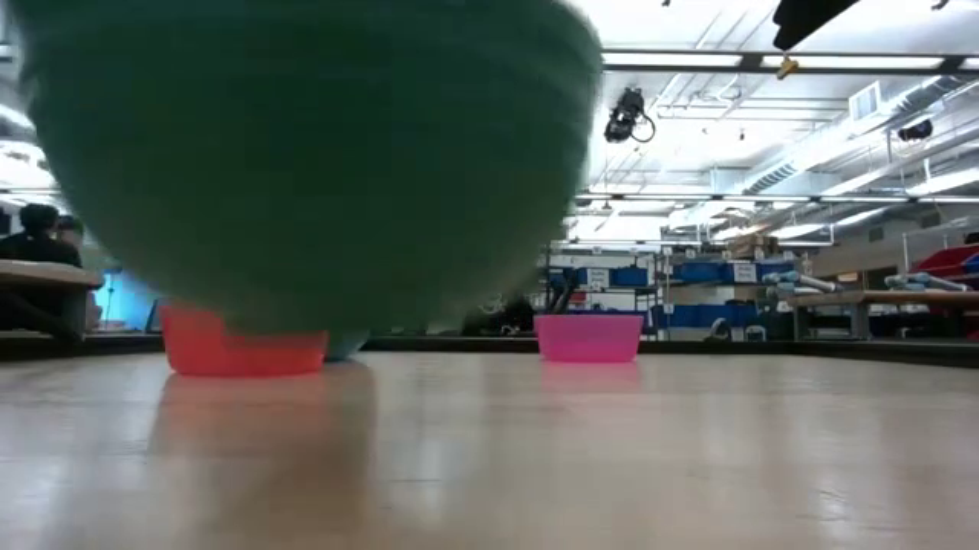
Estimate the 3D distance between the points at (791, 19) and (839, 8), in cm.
5.3
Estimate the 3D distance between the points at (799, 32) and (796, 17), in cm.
4.1
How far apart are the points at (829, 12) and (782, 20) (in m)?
0.05
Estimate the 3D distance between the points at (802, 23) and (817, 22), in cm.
0.9
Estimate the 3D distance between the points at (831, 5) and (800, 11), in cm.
5.1
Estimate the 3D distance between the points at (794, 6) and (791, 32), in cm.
4.2
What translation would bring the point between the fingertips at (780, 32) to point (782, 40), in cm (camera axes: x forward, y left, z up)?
1.5, -1.0, 0.2
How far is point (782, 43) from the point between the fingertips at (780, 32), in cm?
1.8
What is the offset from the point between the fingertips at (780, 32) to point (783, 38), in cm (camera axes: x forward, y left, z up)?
1.4, -1.0, 0.3
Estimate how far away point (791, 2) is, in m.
0.30
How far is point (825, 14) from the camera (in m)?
0.32
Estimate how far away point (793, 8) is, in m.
0.30
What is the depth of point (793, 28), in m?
0.33
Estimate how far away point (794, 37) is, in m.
0.33
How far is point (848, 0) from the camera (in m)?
0.32
